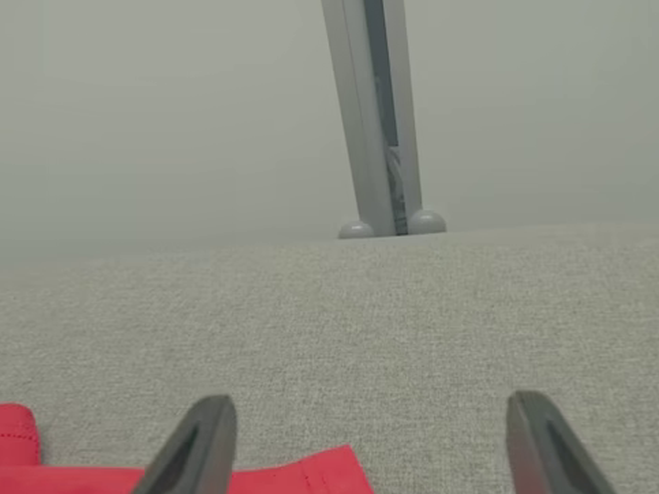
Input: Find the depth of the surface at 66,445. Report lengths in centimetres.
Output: About 26.4 centimetres.
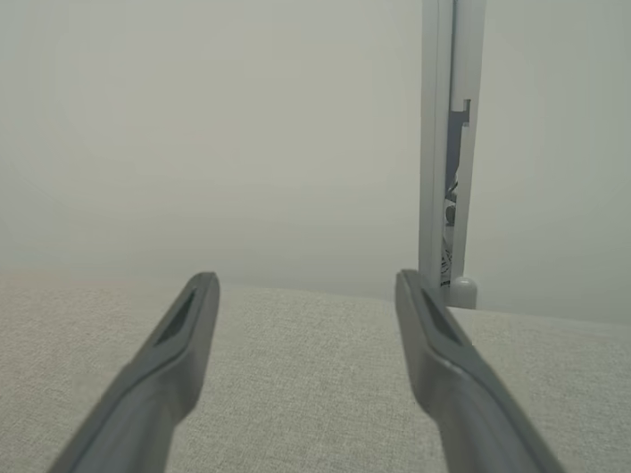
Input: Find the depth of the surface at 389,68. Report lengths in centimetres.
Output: About 58.5 centimetres.
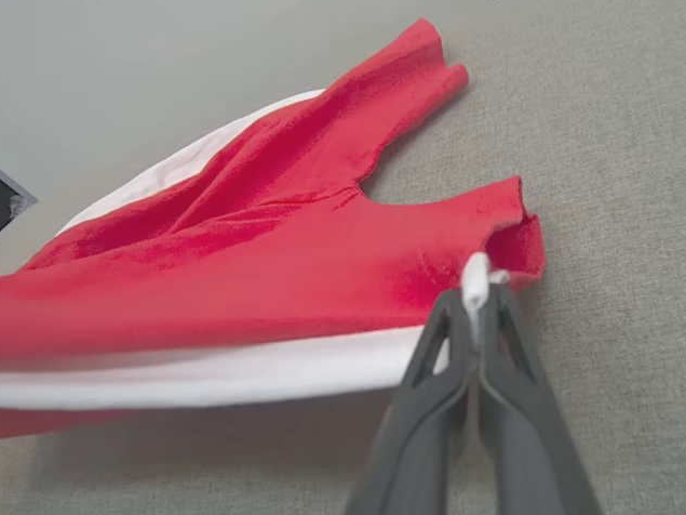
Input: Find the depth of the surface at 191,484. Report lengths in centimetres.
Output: About 24.0 centimetres.
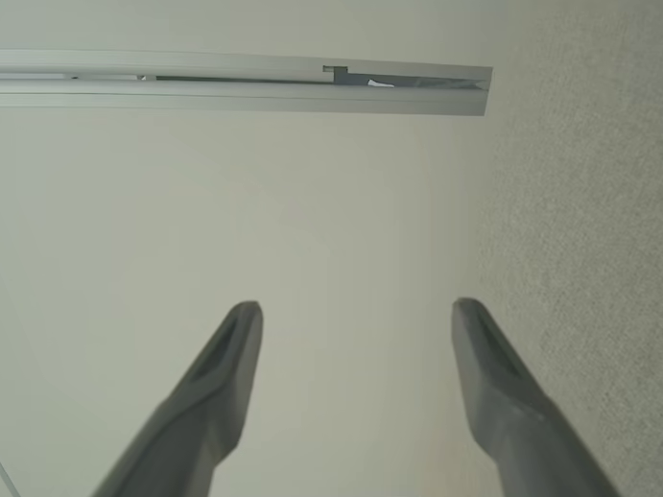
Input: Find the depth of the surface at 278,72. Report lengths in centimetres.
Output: About 68.4 centimetres.
